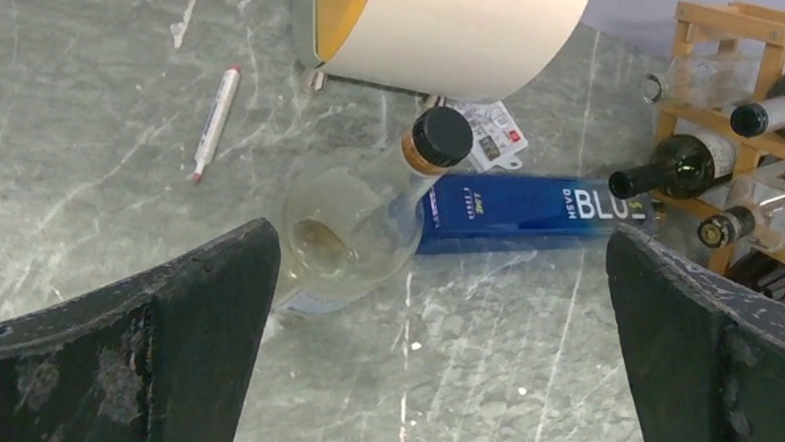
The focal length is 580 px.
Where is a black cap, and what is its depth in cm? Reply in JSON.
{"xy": [439, 133], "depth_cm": 26.3}
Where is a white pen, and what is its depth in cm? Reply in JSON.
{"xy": [224, 97], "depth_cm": 48.1}
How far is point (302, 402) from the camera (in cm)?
42.5
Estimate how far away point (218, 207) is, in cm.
45.2
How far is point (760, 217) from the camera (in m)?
0.535
